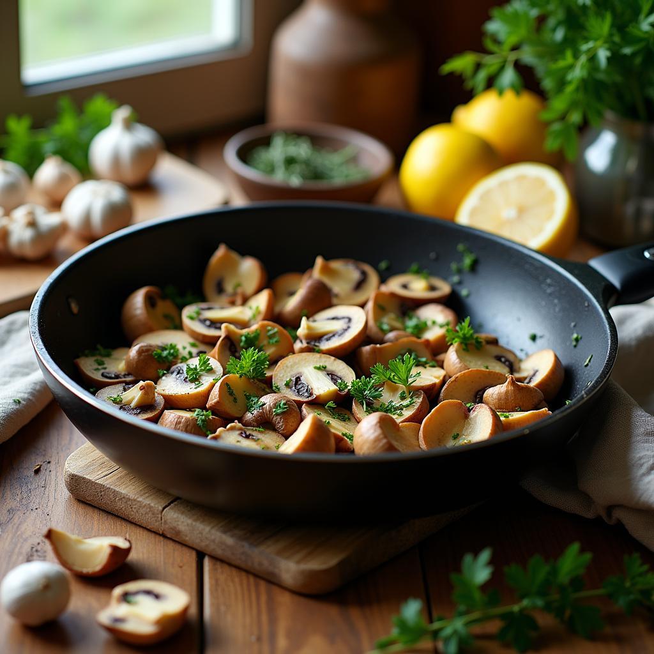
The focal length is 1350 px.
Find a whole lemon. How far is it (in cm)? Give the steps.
Pixel: (444, 168)
Opposite edges: (407, 201), (479, 137)
Span in pixels = sqrt((479 - 407)^2 + (201 - 137)^2) = 96 px
Physical span ≈ 6.4 cm
Distance from the camera = focal length * physical span / span in pixels = 1350 * 6.4 / 96 = 90.0 cm
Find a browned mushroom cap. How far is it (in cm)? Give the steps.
Pixel: (312, 378)
Opposite edges: (273, 375), (352, 379)
Span in pixels = sqrt((352 - 273)^2 + (379 - 375)^2) = 79 px
Physical span ≈ 4.1 cm
Distance from the camera = focal length * physical span / span in pixels = 1350 * 4.1 / 79 = 70.1 cm
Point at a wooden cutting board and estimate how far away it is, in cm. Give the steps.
Pixel: (243, 534)
Opposite edges: (66, 485), (462, 515)
Span in pixels = sqrt((462 - 66)^2 + (515 - 485)^2) = 397 px
Physical span ≈ 18.7 cm
Distance from the camera = focal length * physical span / span in pixels = 1350 * 18.7 / 397 = 63.6 cm
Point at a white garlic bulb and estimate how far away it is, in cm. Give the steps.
Pixel: (124, 150)
Opposite edges: (110, 179), (138, 123)
Span in pixels = sqrt((138 - 110)^2 + (179 - 123)^2) = 63 px
Physical span ≈ 4.2 cm
Distance from the camera = focal length * physical span / span in pixels = 1350 * 4.2 / 63 = 90.0 cm
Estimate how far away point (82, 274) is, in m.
0.724
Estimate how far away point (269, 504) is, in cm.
61.8
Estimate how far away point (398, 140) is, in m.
1.020
